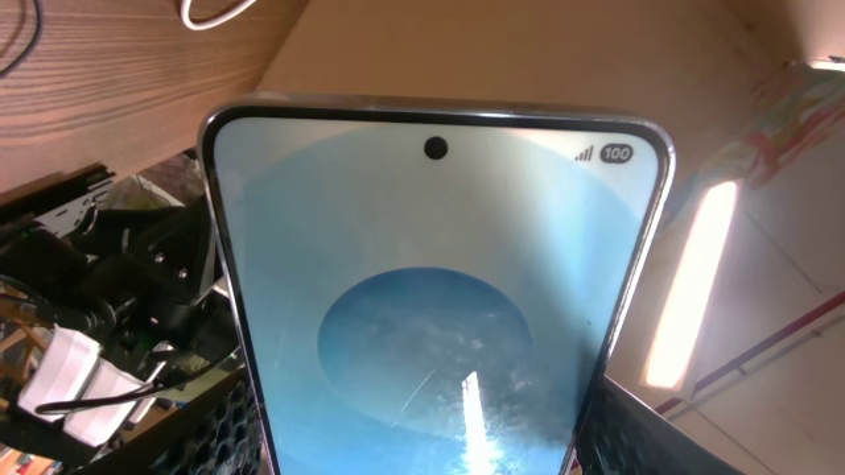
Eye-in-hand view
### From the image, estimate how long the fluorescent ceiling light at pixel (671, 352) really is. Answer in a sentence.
The real-world length of the fluorescent ceiling light at pixel (671, 352) comes to approximately 109.0 cm.

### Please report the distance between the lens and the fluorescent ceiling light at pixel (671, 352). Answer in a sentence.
The fluorescent ceiling light at pixel (671, 352) sits 210.1 cm from the camera.

